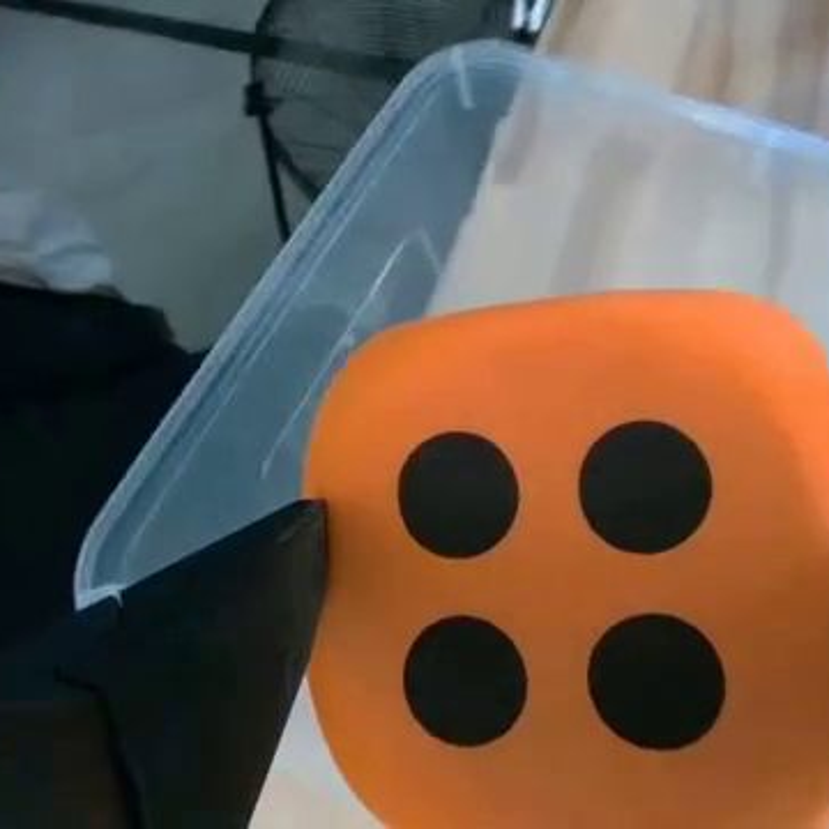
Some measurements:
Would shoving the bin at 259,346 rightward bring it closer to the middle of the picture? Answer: yes
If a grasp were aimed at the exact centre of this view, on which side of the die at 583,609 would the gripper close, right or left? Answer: left
